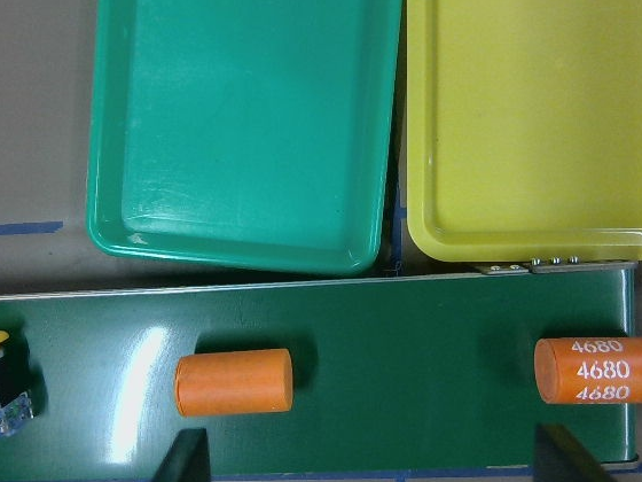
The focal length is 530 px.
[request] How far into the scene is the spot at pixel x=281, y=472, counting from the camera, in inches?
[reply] I'd say 16.6 in.
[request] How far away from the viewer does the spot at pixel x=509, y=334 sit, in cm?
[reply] The camera is 40.2 cm from the spot at pixel x=509, y=334.
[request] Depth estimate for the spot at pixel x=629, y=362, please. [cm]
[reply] It's about 36.6 cm away.
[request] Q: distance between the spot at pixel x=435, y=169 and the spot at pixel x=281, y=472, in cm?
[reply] Straight line: 28.0 cm.
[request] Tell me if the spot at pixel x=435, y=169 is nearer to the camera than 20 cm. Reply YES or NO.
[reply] NO
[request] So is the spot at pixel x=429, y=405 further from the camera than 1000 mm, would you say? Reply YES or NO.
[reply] NO
